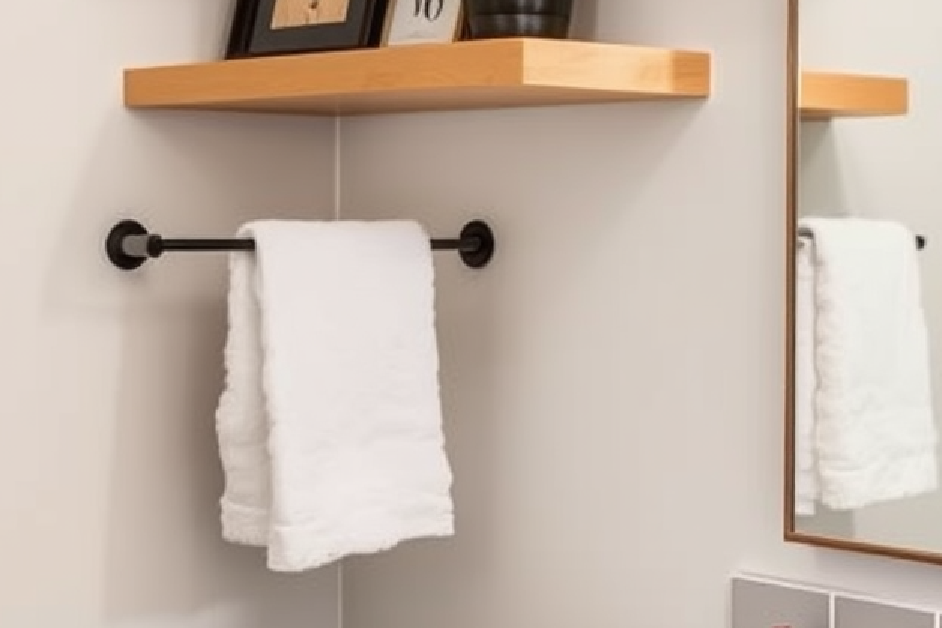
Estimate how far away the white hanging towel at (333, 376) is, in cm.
197.8
